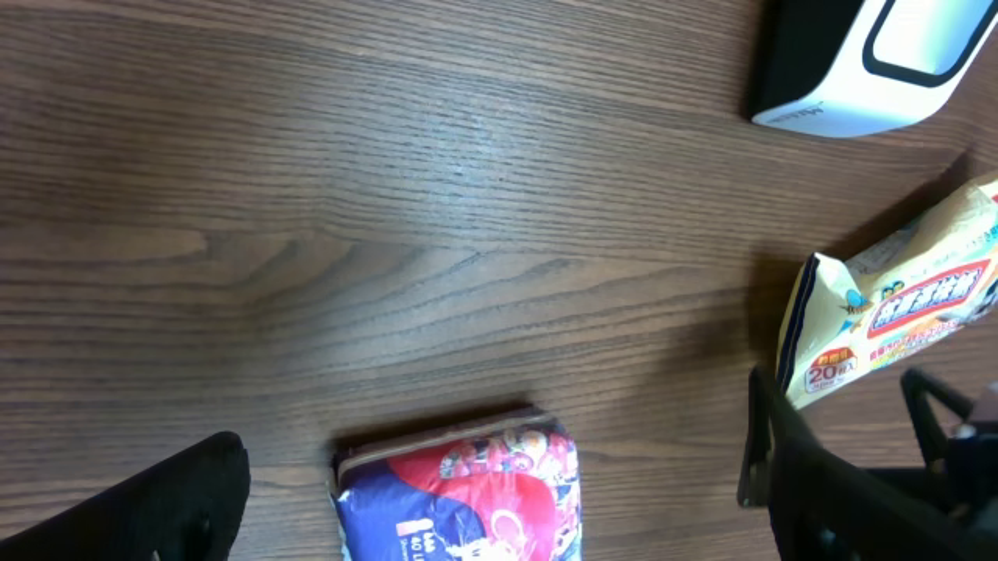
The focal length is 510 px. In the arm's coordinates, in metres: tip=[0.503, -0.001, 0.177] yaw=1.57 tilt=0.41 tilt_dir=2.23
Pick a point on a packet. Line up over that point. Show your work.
Packet: pixel (878, 304)
Where the gripper would land: (384, 276)
Error right in the image ≈ 0.288 m
Error up in the image ≈ -0.024 m
Image right, in the arm's axes = (cos(yaw), sin(yaw)) = (cos(1.57), sin(1.57)) = (0.001, 1.000)
Image up, in the arm's axes = (-sin(yaw), cos(yaw)) = (-1.000, 0.001)
Move = error right · image right + error up · image up = 0.288 · (0.001, 1.000) + (-0.024) · (-1.000, 0.001) = (0.024, 0.288) m
New position = tip + move = (0.503, -0.001) + (0.024, 0.288) = (0.527, 0.287) m
Length of the move = √(0.024² + 0.288²) = 0.289 m
Lined up before moving (within 0.02 m)? 0.289 ≥ 0.02, so no
